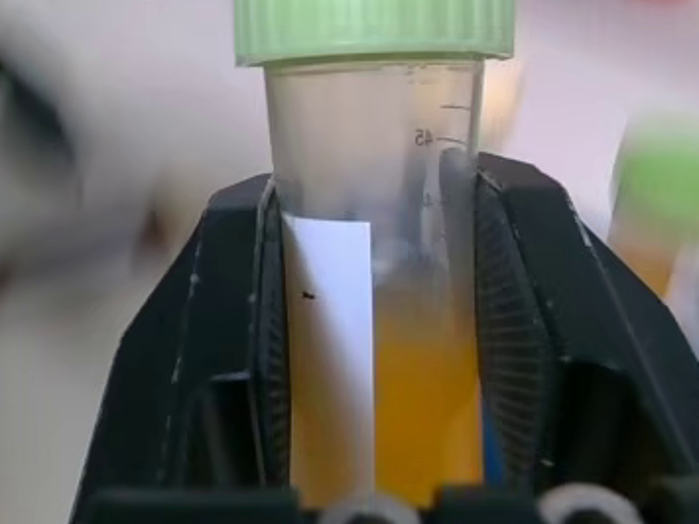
How much farther from the viewer is point (304, 237) than point (140, 513)? Answer: 30 millimetres
I want to know how far the yellow tube located at (371, 197) is from the camera. Answer: 85 millimetres
Work out how far point (353, 369) is from the camera's viewpoint. Answer: 90 millimetres
From where this photo was taken, how far away is point (339, 402)? Answer: 91 millimetres
How far off is point (589, 296) from whoever took this picture? Answer: 72 millimetres
i need the depth for point (428, 132) Answer: 85 millimetres
Is point (483, 178) in excess of 200 millimetres from the lens? Answer: no
I'm wondering how far the yellow tube located at (371, 197) is from point (304, 237). Answer: 9 millimetres
